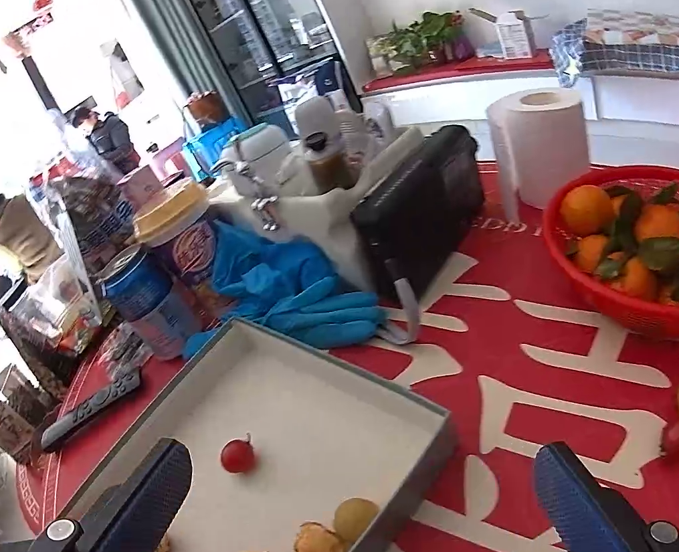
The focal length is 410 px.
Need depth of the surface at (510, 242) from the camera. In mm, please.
323 millimeters from the camera.
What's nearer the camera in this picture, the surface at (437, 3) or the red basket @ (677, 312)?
The red basket @ (677, 312) is closer.
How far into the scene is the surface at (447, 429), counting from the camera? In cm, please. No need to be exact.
That's 18 centimeters.
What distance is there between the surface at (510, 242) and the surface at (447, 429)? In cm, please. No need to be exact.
roughly 19 centimeters
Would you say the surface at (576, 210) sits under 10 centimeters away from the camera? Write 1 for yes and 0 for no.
0
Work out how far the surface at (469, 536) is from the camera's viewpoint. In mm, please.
Its depth is about 161 millimeters.
